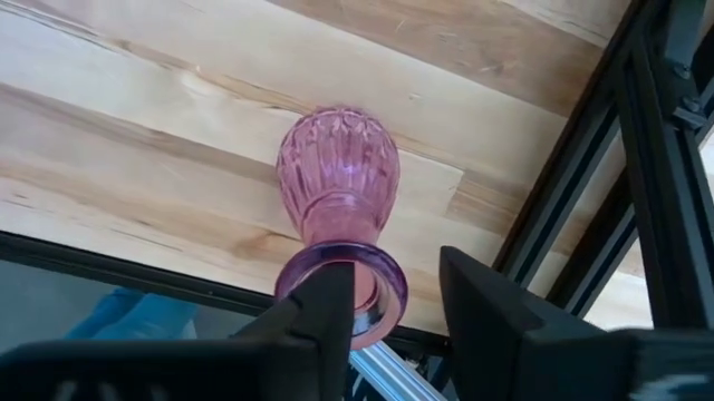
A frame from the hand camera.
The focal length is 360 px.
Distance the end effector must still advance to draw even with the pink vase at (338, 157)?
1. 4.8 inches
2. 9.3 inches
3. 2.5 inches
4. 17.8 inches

3. 2.5 inches

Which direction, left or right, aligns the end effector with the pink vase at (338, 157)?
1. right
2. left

2. left

